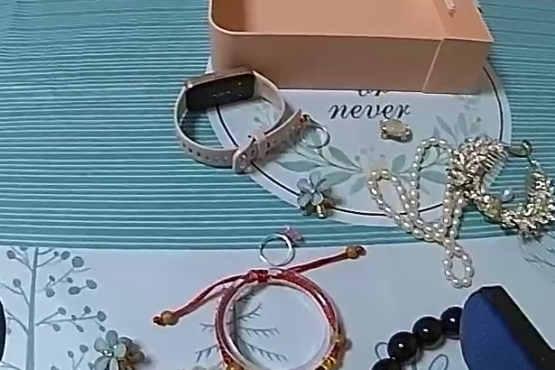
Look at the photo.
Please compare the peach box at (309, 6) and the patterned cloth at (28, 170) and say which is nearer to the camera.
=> The patterned cloth
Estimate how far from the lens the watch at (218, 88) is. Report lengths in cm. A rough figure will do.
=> ~33 cm
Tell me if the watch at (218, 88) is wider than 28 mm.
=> Yes
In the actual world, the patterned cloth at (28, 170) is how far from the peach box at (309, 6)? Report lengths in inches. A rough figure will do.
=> ~9 in
